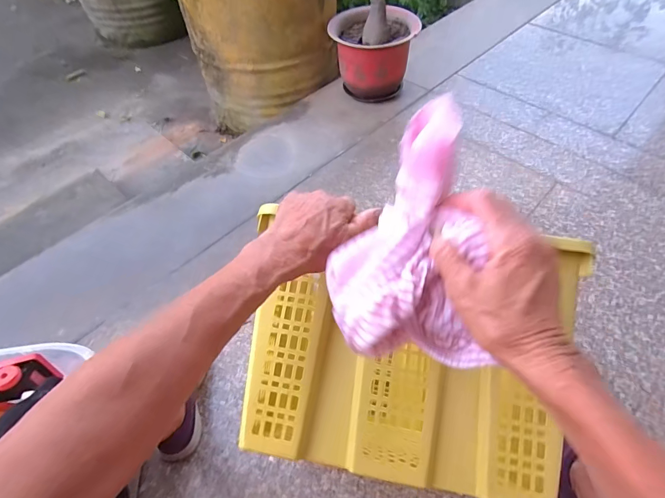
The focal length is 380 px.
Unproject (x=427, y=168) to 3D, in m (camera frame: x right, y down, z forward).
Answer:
(0.070, -0.059, 0.276)

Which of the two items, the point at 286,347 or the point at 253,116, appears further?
the point at 253,116

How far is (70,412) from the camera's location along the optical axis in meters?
0.203

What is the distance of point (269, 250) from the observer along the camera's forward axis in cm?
32.5

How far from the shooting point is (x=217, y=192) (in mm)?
1157

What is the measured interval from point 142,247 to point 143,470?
588mm

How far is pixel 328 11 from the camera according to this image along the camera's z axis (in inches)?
55.32

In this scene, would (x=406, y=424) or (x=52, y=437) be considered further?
(x=406, y=424)

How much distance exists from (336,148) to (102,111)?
48.88 inches

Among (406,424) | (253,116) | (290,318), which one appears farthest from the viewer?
(253,116)

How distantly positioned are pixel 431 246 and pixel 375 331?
0.076 m

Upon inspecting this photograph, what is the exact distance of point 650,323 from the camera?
84.3 centimetres

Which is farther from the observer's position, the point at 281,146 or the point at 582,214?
the point at 281,146

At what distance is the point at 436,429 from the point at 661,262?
94.4 cm

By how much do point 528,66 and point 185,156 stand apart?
4.758ft

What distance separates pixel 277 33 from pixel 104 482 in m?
1.365

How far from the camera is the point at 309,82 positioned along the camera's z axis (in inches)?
57.59

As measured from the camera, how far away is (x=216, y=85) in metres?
1.469

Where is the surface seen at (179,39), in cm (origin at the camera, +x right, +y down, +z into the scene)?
(-87.8, -120.4, 216.5)

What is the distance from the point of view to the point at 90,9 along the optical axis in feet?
6.845

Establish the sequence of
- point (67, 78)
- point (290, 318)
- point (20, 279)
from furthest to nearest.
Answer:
point (67, 78) > point (20, 279) > point (290, 318)

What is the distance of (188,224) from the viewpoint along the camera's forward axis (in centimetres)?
108.5

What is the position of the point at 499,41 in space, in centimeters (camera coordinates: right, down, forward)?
(75.2, -93.4, 169.6)
